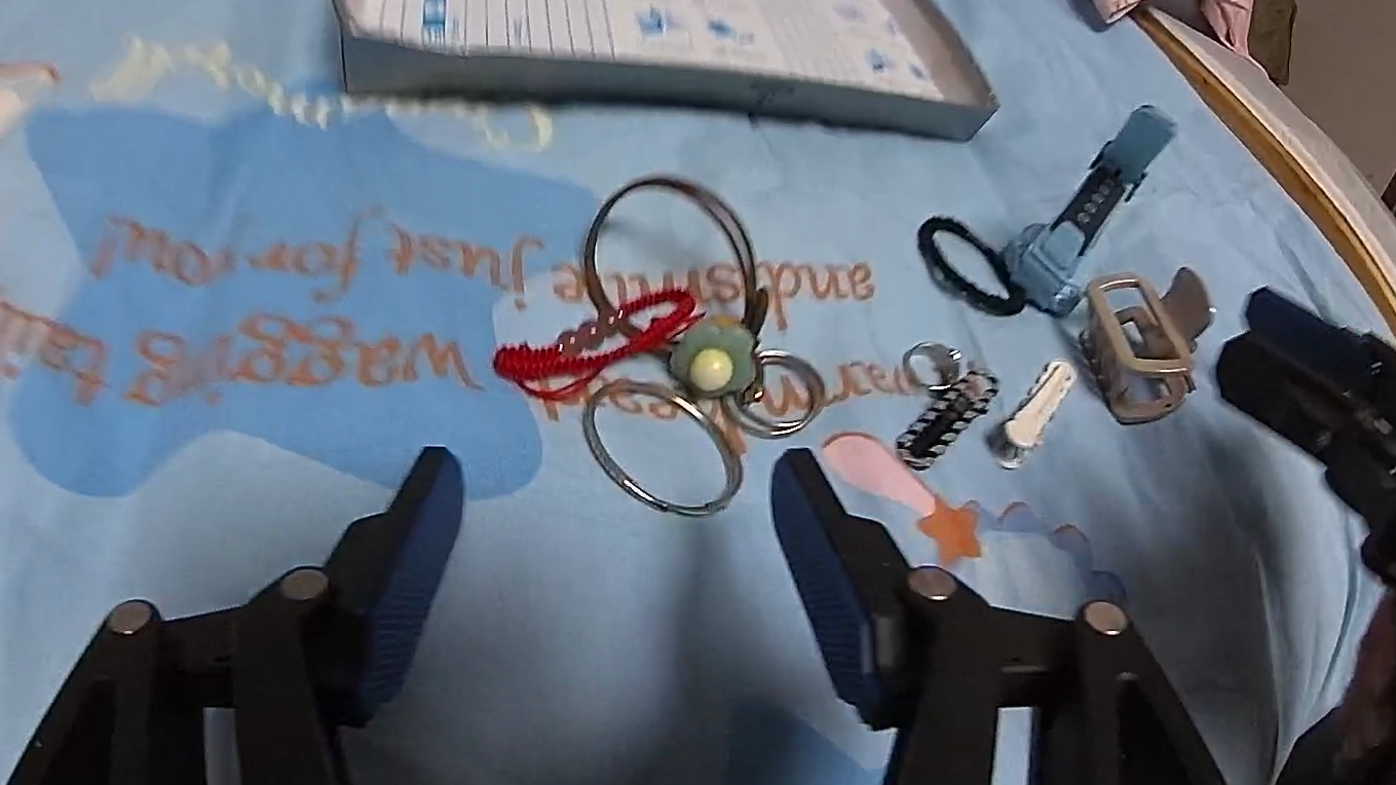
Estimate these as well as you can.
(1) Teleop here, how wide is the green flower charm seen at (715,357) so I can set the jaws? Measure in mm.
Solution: I'd put it at 24 millimeters.
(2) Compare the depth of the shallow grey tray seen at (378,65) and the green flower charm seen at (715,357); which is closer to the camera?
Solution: The green flower charm is closest.
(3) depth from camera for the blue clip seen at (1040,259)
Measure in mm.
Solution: Depth: 228 millimeters.
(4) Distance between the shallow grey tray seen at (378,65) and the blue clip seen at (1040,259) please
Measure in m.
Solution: It comes to 0.284 meters.
